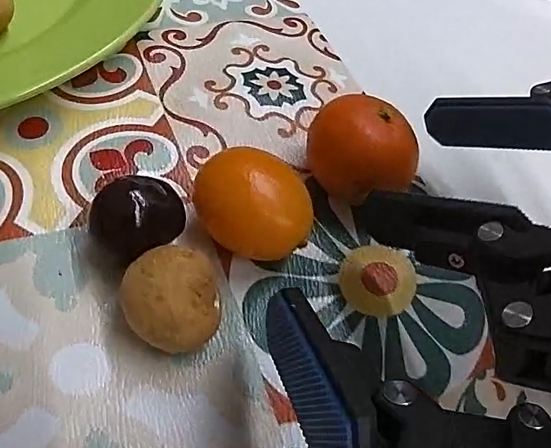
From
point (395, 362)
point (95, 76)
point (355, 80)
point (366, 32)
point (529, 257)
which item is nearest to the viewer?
point (529, 257)

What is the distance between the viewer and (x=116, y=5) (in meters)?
0.18

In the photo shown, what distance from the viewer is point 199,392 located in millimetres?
135

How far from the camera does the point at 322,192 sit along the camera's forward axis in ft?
0.60

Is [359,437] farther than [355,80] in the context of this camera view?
No

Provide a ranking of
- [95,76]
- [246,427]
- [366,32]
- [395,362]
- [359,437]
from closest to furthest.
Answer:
[359,437] → [246,427] → [395,362] → [95,76] → [366,32]

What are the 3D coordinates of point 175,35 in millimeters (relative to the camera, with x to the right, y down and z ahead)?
(-42, -84, 207)

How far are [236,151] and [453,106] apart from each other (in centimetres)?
8.4

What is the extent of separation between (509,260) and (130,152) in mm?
128

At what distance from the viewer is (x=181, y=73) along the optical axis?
196 millimetres

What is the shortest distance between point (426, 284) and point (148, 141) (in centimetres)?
11.4

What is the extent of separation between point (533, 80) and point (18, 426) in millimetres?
314

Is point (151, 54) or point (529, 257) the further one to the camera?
point (151, 54)

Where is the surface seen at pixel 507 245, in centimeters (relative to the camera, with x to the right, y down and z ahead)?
(5.8, 0.6, 11.2)

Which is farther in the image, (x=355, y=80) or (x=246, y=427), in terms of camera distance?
(x=355, y=80)

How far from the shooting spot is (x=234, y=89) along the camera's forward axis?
0.20m

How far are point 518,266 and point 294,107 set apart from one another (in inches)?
4.74

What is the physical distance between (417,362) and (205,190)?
3.55 inches

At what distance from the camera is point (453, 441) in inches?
3.20

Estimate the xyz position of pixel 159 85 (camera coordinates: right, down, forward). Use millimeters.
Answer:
(-45, -56, 190)

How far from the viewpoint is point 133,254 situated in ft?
0.44

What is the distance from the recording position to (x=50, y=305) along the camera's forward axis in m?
0.13

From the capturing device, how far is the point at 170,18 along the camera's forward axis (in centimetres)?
21.3
